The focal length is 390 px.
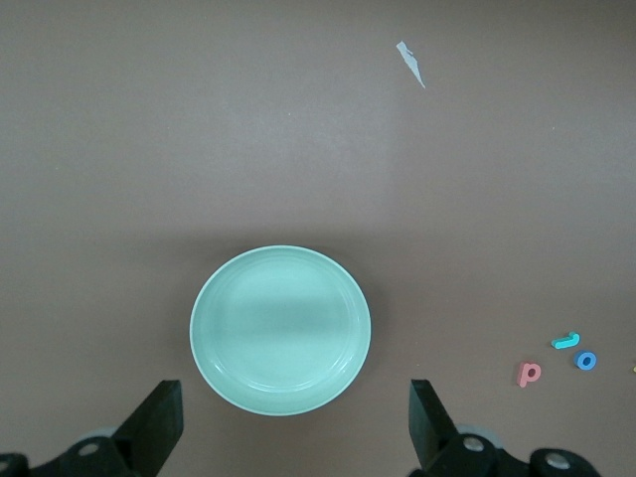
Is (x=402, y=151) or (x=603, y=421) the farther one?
(x=603, y=421)

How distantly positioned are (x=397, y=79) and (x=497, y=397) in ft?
1.33

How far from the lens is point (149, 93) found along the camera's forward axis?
1.300 feet

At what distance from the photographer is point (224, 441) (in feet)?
1.52

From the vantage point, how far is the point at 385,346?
463mm

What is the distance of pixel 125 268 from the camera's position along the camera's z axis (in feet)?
1.39

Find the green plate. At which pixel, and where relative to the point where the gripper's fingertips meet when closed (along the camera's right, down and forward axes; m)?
(280, 331), offset (-0.036, 0.040, 0.280)

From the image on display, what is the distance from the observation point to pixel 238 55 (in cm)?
39.8

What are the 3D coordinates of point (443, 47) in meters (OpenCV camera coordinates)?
(0.133, -0.212, 0.415)

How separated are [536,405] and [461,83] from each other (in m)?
0.41

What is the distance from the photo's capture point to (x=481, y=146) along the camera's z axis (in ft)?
1.43

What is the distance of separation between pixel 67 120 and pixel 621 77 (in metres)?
0.61

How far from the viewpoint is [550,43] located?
42.4 cm

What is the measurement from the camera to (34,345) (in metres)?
0.43

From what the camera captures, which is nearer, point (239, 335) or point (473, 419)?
point (239, 335)

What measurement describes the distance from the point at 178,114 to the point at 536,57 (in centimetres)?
39.6

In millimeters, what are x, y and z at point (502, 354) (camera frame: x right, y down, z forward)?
(227, 139, 479)

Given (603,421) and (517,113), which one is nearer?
(517,113)
